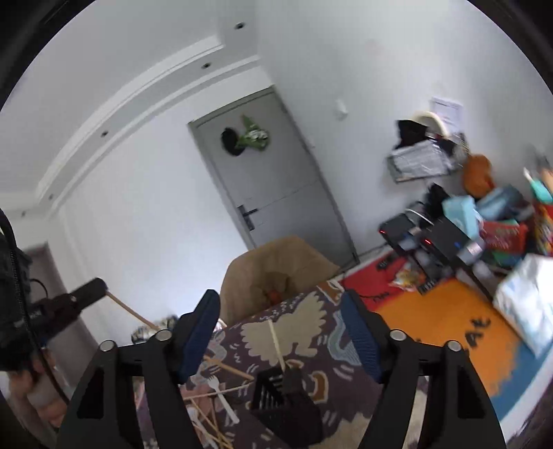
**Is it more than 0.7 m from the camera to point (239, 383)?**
no

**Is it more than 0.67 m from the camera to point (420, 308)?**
no

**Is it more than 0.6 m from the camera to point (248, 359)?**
no

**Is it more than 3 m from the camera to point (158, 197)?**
no

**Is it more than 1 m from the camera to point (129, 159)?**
yes

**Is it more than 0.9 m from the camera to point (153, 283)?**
yes

